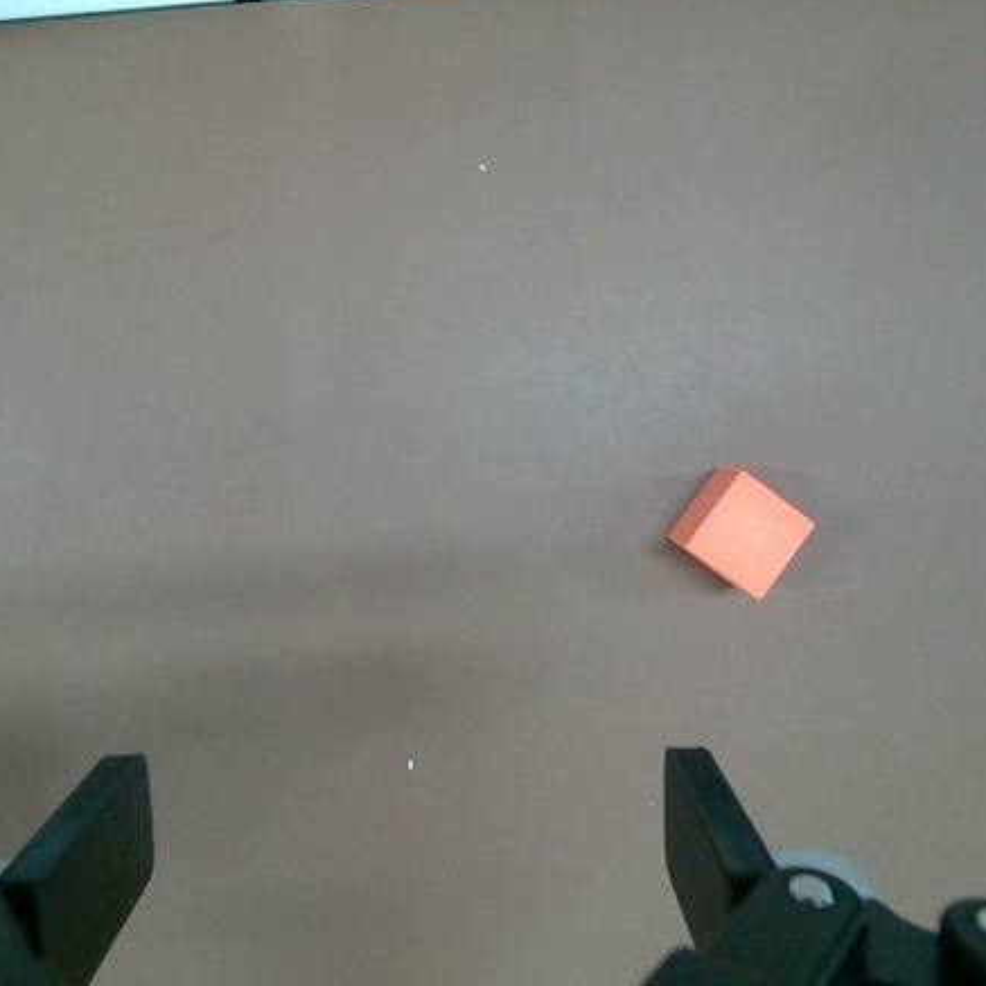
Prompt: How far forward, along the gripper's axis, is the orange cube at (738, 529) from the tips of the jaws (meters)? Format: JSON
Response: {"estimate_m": 0.389}

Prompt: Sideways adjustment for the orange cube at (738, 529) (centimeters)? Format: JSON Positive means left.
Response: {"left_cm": -18.9}

